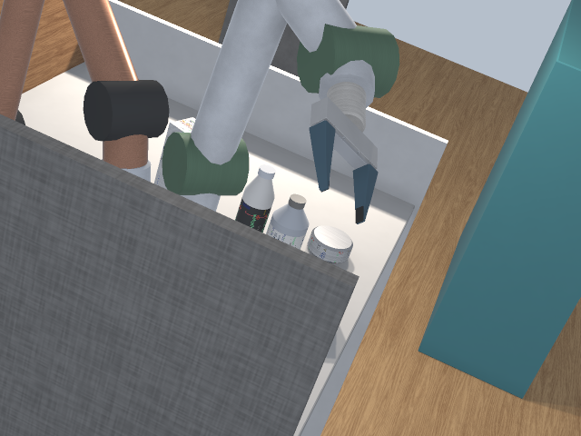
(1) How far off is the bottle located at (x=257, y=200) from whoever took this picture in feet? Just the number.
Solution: 5.4
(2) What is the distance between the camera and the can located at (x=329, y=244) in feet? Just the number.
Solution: 5.7
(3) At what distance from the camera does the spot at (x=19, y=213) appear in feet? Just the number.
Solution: 2.9
